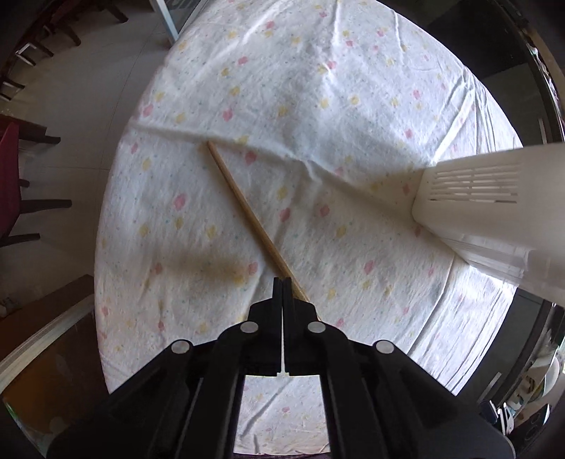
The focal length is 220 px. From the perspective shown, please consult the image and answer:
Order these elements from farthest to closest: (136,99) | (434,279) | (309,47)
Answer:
1. (136,99)
2. (434,279)
3. (309,47)

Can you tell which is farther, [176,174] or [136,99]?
[136,99]

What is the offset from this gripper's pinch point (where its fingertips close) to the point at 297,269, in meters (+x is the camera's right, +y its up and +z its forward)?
(0.012, 0.009, 0.018)

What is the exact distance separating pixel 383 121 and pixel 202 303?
194 mm

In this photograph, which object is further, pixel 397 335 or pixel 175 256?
pixel 397 335

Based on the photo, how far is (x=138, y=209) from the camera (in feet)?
0.426

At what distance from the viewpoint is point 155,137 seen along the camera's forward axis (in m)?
0.124

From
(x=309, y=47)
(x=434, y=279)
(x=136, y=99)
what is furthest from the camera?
(x=136, y=99)

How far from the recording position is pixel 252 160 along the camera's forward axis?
0.135 meters

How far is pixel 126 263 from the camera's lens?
13.3 centimetres

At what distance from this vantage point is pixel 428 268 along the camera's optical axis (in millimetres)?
163

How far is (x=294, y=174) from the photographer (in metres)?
0.139

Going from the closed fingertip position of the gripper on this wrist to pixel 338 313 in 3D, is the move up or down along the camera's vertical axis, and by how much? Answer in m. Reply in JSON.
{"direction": "down", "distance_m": 0.029}

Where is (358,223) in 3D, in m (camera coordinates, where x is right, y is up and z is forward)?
(0.055, 0.006, 0.148)

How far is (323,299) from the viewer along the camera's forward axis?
6.07 inches

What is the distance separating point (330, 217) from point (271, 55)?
0.433 feet

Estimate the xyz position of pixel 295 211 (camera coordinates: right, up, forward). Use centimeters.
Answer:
(1.0, 1.3, 14.3)

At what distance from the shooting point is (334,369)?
5.6cm

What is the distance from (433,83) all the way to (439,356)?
0.320 metres

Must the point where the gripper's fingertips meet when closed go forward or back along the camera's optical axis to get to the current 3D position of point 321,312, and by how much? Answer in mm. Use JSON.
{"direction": "forward", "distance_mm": 25}

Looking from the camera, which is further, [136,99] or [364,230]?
[136,99]

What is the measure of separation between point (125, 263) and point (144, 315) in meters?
0.044

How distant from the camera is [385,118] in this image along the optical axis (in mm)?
141

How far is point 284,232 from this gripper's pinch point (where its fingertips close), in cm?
3.7

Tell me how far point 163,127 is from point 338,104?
0.415 feet

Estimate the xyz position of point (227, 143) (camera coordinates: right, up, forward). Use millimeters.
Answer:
(-34, 57, 131)
